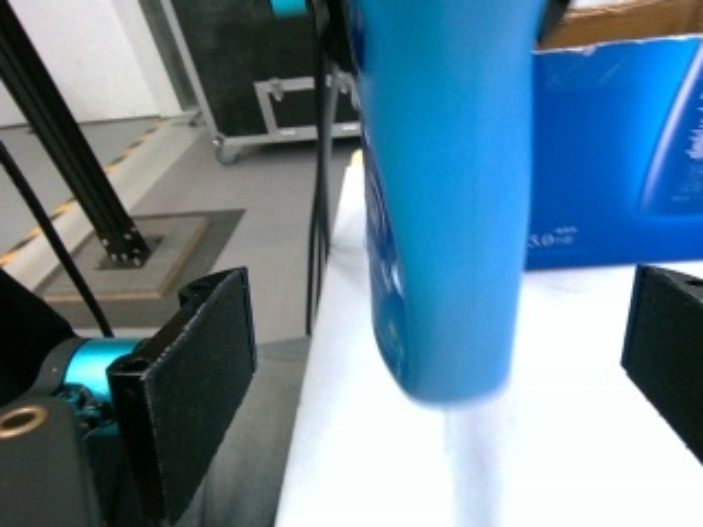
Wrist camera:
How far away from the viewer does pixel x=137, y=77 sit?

about 2927 millimetres

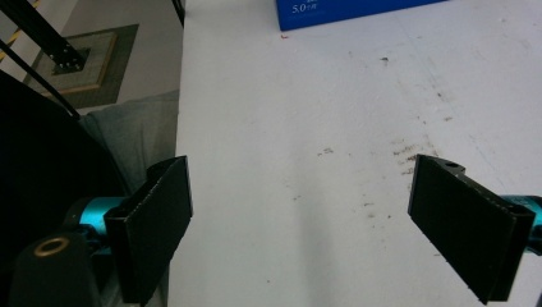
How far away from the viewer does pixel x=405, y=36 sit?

about 346 millimetres

